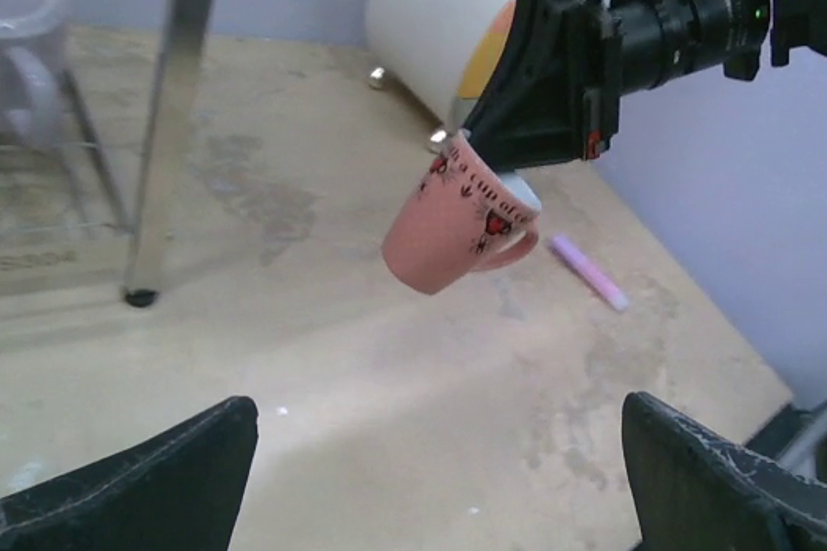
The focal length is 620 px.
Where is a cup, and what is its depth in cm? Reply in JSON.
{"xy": [469, 218], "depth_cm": 34.7}
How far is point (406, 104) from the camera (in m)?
0.802
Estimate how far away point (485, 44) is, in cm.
63.5
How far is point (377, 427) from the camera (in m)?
0.483
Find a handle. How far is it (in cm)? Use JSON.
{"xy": [33, 123], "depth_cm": 39.9}
